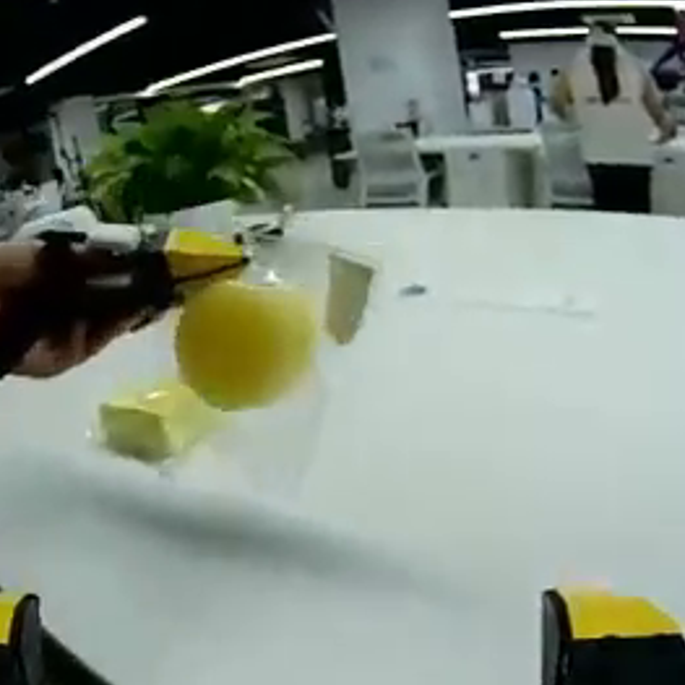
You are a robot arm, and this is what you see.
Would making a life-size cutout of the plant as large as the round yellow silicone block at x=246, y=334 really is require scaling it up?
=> No.
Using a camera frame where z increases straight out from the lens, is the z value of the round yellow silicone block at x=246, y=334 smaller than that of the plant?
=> Yes.
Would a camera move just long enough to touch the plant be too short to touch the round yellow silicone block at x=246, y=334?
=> No.
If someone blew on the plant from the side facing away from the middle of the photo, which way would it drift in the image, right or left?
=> Right.
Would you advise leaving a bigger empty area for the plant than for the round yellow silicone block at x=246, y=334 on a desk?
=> Yes.
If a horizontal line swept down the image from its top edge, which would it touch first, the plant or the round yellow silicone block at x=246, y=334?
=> The plant.
